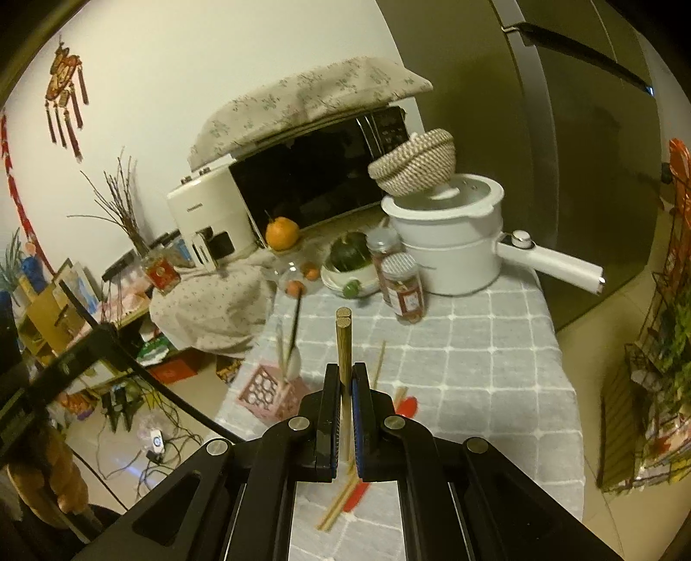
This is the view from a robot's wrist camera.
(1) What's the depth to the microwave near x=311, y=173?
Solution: About 57.6 centimeters.
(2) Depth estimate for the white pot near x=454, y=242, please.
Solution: About 39.4 centimeters.
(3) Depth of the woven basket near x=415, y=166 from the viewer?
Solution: About 38.2 centimeters.
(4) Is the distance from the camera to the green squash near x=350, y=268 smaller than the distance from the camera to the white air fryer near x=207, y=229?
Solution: Yes.
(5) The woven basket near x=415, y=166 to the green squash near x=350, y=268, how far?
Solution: About 24.6 centimeters.
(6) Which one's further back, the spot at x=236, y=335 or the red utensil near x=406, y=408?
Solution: The spot at x=236, y=335.
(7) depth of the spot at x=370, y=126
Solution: About 52.1 centimeters.
